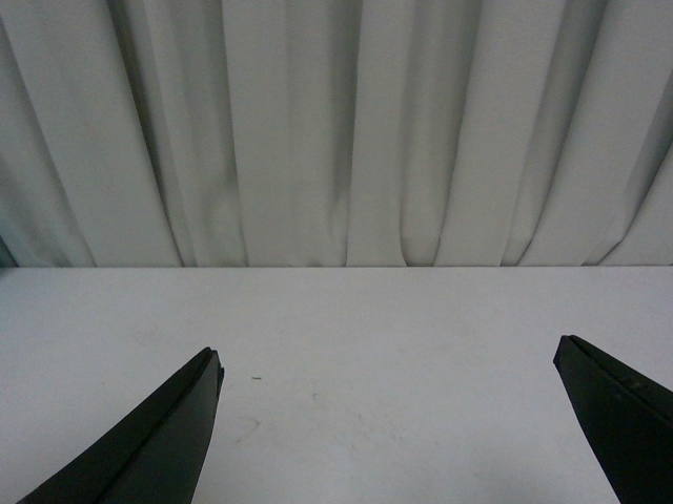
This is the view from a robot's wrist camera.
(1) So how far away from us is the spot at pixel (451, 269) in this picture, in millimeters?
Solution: 615
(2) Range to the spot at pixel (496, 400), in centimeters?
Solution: 40.7
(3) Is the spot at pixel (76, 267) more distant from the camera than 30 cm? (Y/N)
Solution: Y
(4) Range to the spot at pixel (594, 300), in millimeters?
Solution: 545
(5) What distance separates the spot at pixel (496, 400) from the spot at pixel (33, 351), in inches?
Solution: 20.2
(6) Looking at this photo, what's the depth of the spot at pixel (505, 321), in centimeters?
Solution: 51.2
